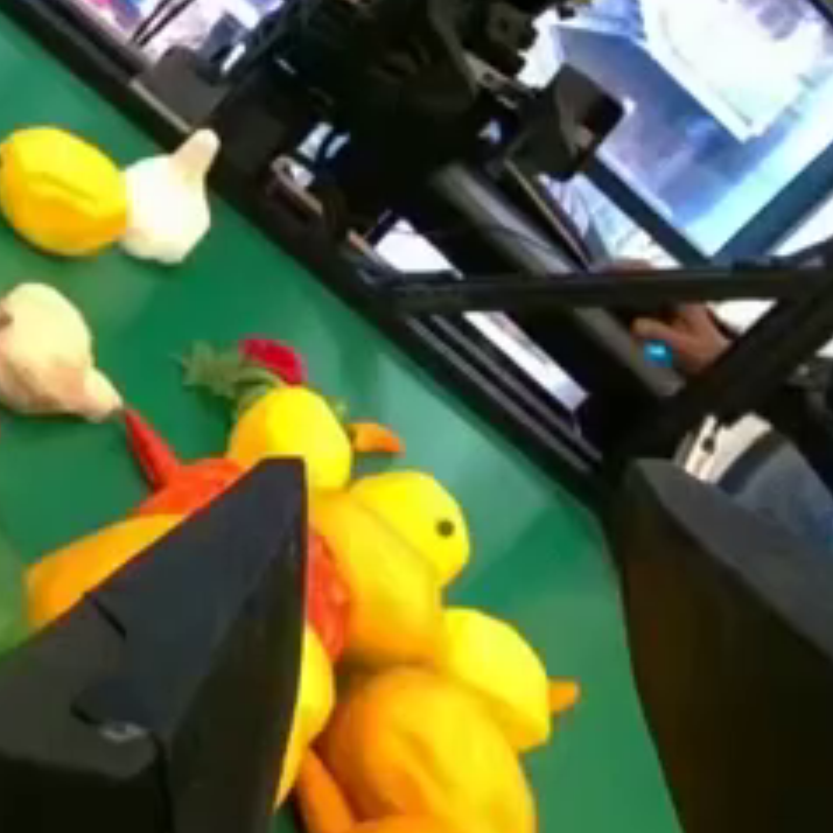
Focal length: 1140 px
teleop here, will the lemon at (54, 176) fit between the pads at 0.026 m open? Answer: No
